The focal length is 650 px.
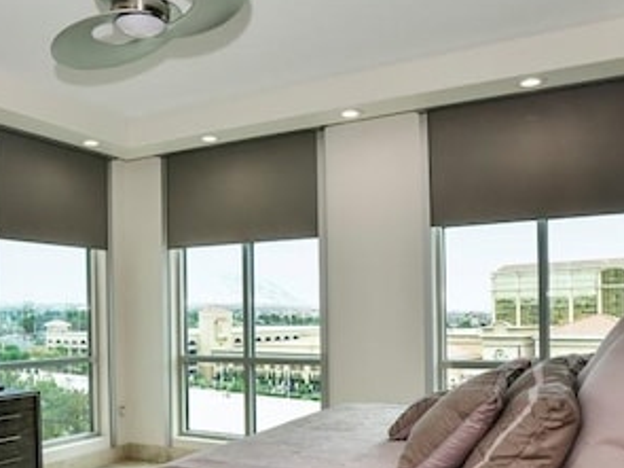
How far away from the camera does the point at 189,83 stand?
4704 millimetres

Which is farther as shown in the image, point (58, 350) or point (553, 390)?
point (58, 350)

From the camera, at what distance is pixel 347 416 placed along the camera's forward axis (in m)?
3.29

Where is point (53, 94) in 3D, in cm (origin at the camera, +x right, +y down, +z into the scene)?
(-189, -100, 479)

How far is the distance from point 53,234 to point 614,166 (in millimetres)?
4049

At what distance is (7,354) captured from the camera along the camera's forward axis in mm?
4717

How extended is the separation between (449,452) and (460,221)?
9.15 feet

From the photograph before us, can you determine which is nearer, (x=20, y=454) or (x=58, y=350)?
(x=20, y=454)

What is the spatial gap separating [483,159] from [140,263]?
3023 millimetres

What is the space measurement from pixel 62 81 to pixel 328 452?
11.0 feet

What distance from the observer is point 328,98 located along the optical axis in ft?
15.5

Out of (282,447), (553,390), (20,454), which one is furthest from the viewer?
(20,454)

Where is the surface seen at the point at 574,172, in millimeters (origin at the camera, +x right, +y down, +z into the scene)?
(1637, -362, 4364)

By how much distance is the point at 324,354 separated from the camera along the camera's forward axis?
16.3 feet

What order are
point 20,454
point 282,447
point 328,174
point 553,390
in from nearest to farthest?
point 553,390, point 282,447, point 20,454, point 328,174

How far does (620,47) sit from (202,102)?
111 inches

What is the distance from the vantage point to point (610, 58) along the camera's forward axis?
3985mm

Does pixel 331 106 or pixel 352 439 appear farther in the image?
pixel 331 106

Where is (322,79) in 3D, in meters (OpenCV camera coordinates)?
(0.05, -1.05, 4.75)

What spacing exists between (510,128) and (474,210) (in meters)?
0.57

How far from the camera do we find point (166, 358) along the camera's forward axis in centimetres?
562

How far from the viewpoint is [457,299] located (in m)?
4.73

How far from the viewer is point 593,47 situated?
158 inches
